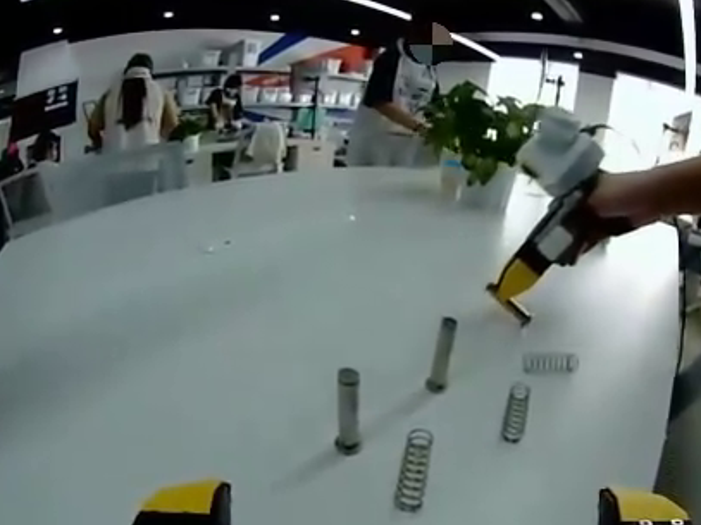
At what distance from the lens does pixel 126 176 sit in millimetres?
957

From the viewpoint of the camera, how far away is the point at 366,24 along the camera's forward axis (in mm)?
4818

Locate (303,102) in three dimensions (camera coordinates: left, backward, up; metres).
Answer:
(0.633, -4.145, 1.952)

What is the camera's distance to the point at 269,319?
0.345 metres

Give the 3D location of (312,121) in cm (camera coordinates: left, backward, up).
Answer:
(48.4, -396.2, 161.5)

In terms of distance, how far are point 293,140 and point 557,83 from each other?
7.250 ft

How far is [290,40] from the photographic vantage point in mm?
4562

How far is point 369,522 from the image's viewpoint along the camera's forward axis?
15.4cm

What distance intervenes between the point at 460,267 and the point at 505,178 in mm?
476

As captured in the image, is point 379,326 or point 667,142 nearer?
point 379,326

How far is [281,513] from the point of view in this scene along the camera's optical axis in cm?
15.8

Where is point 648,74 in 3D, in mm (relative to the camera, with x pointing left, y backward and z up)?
(-3741, -3241, 2840)

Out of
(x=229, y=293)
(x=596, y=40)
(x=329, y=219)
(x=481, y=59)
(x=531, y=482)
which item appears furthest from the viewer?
(x=481, y=59)

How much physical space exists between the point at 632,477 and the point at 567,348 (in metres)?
0.163

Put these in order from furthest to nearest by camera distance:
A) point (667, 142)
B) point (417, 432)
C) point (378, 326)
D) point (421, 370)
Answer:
point (667, 142) → point (378, 326) → point (421, 370) → point (417, 432)

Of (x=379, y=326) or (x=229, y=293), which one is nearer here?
(x=379, y=326)

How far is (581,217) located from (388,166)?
136.5 centimetres

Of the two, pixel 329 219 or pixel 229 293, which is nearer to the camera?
pixel 229 293

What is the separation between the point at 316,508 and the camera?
0.532ft

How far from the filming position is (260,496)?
16.8 centimetres

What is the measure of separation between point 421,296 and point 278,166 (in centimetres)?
260.8

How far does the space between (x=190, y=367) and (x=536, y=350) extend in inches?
12.26

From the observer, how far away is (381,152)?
5.123 ft
